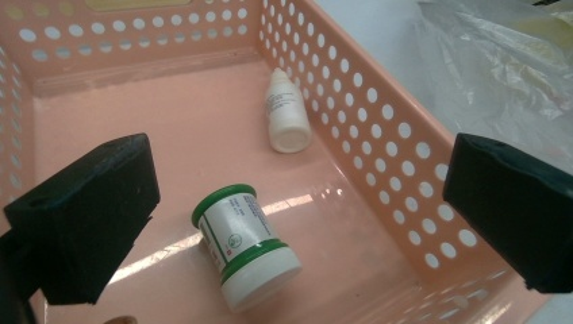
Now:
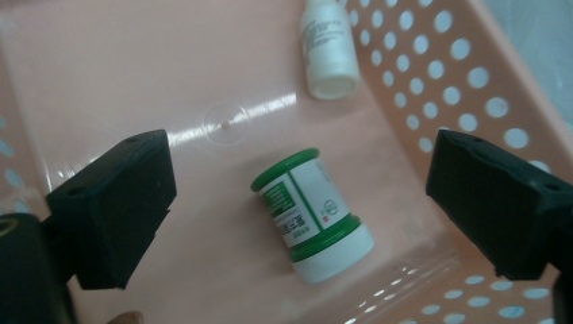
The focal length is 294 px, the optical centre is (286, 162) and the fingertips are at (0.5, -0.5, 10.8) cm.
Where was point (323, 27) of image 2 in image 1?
[279, 97]
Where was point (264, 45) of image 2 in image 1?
[236, 116]
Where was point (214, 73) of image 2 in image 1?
[193, 136]
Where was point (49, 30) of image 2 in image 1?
[72, 111]
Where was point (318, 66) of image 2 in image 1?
[275, 123]
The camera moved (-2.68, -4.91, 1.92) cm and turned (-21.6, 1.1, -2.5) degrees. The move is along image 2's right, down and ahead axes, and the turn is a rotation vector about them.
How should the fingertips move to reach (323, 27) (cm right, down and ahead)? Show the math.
In image 1: (279, 97)
Lens distortion: small
With the camera's turn undone = (279, 97) rotated by (21.6, -1.1, 2.5) degrees = (278, -37)
Shift in y = -37 − 27 = -64 px
Pixels from centre = -37 − 162 = -199 px
Depth = (focal length × move down − pixels from centre × move ahead) / shift = (294 × (-4.91) − (-199) × 1.92) / (-64) = (-1443.54 − (-382.08)) / (-64) = -1061.46 / (-64) = 16.6 cm
Right of the camera = (x − centre x) × depth / focal length = (323 − 286) × 16.6 / 294 = 2.1 cm
Down from the camera = (y − centre y) × depth / focal length = (27 − 162) × 16.6 / 294 = -7.6 cm
Offset = (right, down, depth) − fingertips = (2.1, -7.6, 16.6) − (0.5, -0.5, 10.8) = (1.6, -7.1, 5.8) cm
Would the fingertips close on that exact spot? no
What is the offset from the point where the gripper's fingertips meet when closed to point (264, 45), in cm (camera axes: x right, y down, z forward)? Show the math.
In image 1: (236, 116)
Lens distortion: small
With the camera's turn undone = (236, 116) rotated by (21.6, -1.1, 2.5) degrees = (227, -14)
Shift in y = -14 − 45 = -59 px
Pixels from centre = -14 − 162 = -176 px
Depth = (focal length × move down − pixels from centre × move ahead) / shift = (294 × (-4.91) − (-176) × 1.92) / (-59) = (-1443.54 − (-337.92)) / (-59) = -1105.62 / (-59) = 18.7 cm
Right of the camera = (x − centre x) × depth / focal length = (264 − 286) × 18.7 / 294 = -1.4 cm
Down from the camera = (y − centre y) × depth / focal length = (45 − 162) × 18.7 / 294 = -7.4 cm
Offset = (right, down, depth) − fingertips = (-1.4, -7.4, 18.7) − (0.5, -0.5, 10.8) = (-1.9, -6.9, 7.9) cm
Would the fingertips close on that exact spot? no
